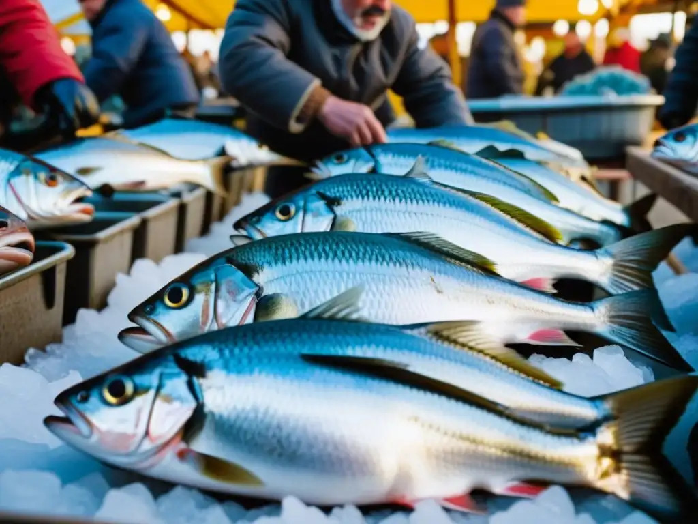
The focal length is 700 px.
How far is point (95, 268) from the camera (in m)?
1.739
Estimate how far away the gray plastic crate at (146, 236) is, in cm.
224.6
